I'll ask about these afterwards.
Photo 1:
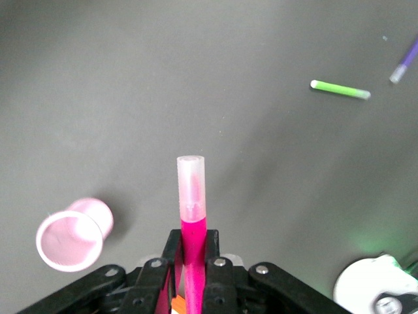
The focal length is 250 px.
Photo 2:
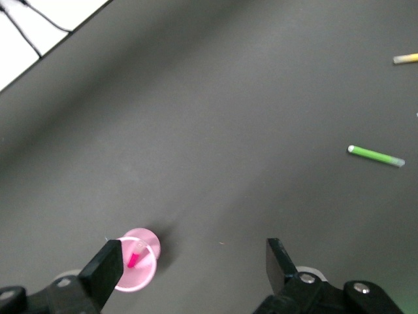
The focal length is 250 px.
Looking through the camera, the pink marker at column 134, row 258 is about 48.7 cm away.
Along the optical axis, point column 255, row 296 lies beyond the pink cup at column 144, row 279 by 9.8 cm.
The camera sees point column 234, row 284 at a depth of 53.0 cm.
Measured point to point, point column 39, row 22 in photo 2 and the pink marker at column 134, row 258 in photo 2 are 53.3 cm apart.
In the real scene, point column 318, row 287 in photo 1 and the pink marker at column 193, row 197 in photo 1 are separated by 55.8 cm, point to point.
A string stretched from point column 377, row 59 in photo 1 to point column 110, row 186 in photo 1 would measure 60.2 cm.
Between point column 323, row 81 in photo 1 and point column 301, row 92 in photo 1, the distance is 5.4 cm.
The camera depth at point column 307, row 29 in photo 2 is 58.4 cm.
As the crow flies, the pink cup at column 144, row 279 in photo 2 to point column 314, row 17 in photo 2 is 66.4 cm.
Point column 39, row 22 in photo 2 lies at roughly 53.7 cm from the camera.
